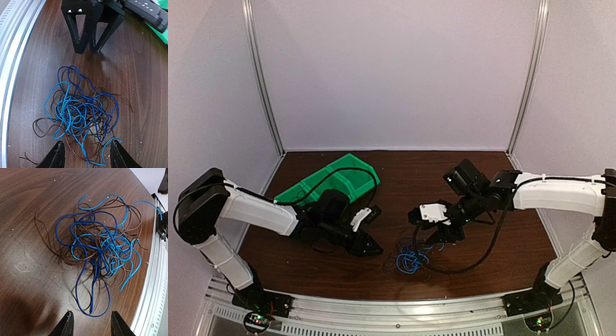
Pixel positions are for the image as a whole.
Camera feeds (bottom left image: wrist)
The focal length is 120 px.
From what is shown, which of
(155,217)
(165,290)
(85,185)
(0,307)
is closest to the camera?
(0,307)

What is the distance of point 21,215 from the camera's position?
0.440 feet

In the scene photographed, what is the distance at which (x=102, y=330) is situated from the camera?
147mm

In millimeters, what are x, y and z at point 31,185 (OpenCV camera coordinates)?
(-83, -104, 152)

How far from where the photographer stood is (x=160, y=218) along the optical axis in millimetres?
389

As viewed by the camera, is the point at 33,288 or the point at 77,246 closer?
the point at 33,288

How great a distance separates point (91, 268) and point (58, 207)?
10.3 cm

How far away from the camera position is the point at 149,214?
36.5 centimetres

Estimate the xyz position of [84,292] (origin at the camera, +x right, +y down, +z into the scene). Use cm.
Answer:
(0.0, 5.4, 15.2)

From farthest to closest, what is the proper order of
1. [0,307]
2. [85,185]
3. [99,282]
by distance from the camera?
1. [85,185]
2. [99,282]
3. [0,307]

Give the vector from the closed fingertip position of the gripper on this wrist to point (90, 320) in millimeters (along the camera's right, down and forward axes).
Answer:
(1, 38, 52)

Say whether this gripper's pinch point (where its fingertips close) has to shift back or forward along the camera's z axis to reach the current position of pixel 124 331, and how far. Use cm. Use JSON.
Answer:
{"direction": "back", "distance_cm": 3.4}

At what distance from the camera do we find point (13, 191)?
13.3 centimetres

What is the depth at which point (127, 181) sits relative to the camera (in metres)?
0.353

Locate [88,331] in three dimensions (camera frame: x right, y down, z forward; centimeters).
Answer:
(0.5, 10.9, 13.6)

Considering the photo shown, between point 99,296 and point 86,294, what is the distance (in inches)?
0.86

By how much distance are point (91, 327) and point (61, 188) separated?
22.3 cm

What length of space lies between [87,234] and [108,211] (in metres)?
0.100

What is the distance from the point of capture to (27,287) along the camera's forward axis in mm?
116

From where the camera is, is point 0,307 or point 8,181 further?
point 8,181

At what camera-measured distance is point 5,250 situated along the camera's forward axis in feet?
0.373

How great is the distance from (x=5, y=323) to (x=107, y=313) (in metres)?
0.141

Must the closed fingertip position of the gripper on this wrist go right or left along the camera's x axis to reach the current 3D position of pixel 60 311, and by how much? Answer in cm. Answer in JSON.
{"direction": "left", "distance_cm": 3.5}

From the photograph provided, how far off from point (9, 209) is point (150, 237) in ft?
1.133

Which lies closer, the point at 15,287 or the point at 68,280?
the point at 15,287

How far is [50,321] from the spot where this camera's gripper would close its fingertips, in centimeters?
5.9

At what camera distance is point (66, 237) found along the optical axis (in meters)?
0.161
